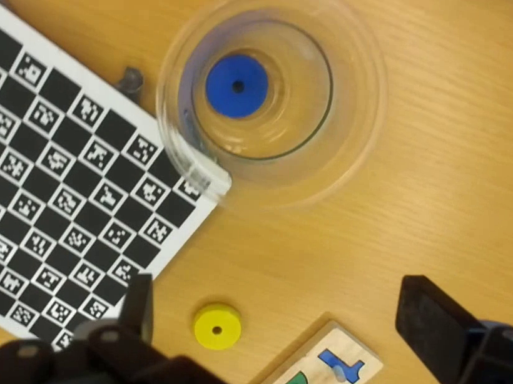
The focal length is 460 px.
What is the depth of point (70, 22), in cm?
27.4
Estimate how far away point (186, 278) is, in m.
0.339
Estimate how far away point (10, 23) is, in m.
0.260
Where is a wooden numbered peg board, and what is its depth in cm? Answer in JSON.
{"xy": [335, 364], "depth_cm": 34.4}
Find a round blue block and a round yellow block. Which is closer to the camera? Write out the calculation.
Round blue block: pixel (237, 83), depth: about 28.0 cm
Round yellow block: pixel (218, 323), depth: about 34.0 cm
Depths: 28.0 < 34.0
Closer to the camera: round blue block
